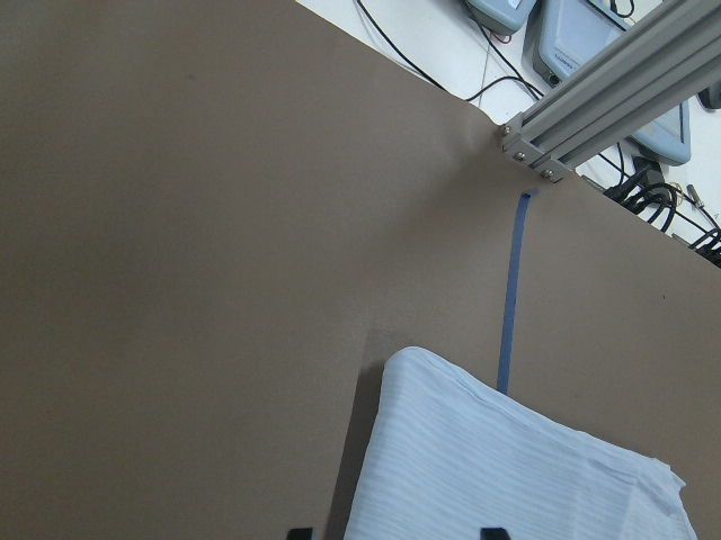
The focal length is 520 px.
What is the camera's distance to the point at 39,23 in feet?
1.005

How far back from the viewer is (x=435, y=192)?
0.411 metres

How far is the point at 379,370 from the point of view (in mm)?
337

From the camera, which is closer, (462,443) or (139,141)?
(139,141)

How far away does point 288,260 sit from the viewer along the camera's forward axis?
33.1 centimetres

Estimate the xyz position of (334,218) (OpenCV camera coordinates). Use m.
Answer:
(-0.018, -0.037, 0.358)

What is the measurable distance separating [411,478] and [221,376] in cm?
13.1

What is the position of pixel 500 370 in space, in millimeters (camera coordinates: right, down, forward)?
(102, 72, 384)

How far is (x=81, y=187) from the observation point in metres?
0.286

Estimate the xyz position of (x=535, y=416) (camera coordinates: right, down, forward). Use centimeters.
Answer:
(12.4, 10.2, 37.3)

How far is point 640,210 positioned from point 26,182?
0.631 m

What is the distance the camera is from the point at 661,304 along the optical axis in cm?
50.3

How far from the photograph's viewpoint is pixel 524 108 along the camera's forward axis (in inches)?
26.83

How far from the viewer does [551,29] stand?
2.380 feet

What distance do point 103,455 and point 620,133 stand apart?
417 mm

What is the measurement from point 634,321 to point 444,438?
0.806 feet

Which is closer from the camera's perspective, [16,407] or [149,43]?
[16,407]

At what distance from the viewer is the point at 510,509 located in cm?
34.8

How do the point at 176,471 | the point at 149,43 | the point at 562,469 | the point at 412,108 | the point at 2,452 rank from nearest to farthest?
1. the point at 2,452
2. the point at 176,471
3. the point at 149,43
4. the point at 562,469
5. the point at 412,108

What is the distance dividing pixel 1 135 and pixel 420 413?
0.284 m

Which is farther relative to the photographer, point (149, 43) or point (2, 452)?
point (149, 43)

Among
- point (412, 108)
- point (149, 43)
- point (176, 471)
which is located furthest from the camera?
point (412, 108)

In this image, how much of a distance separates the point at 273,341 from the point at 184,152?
12.9 centimetres
